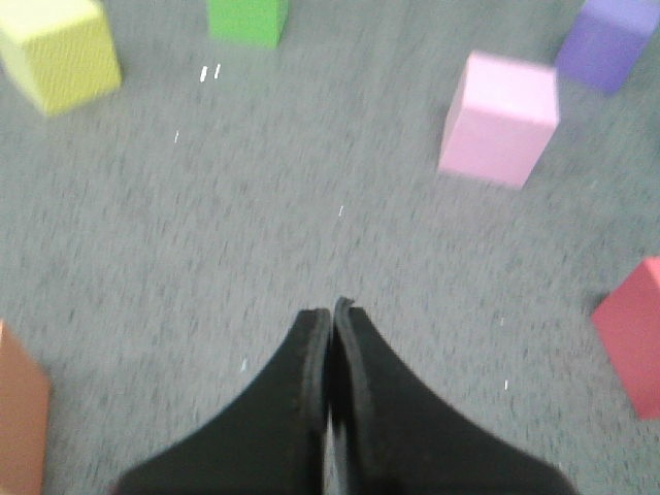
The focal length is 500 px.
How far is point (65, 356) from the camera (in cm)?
26.3
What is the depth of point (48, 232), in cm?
31.1
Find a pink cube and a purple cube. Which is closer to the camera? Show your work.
Pink cube: pixel (502, 118), depth ≈ 33.2 cm
Purple cube: pixel (611, 33), depth ≈ 42.6 cm
Comparison: 33.2 < 42.6
Answer: pink cube
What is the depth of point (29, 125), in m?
0.37
